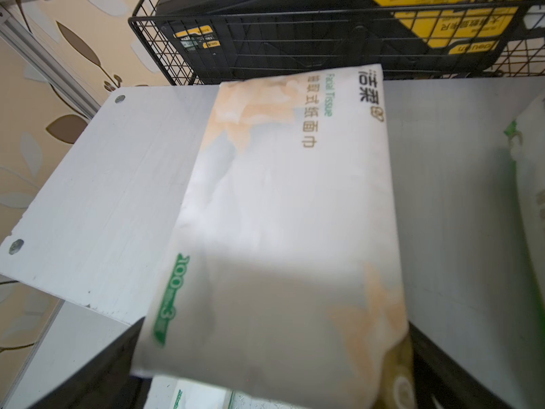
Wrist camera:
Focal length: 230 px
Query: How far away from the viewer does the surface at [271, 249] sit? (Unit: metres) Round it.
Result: 0.08 m
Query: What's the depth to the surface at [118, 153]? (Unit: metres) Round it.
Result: 0.20 m
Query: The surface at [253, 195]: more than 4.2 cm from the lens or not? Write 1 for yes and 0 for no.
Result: 1
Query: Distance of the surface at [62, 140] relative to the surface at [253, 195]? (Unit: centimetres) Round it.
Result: 71 cm
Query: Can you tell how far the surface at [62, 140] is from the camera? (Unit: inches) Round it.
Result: 22 in
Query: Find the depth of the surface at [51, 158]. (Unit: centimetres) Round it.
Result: 53 cm
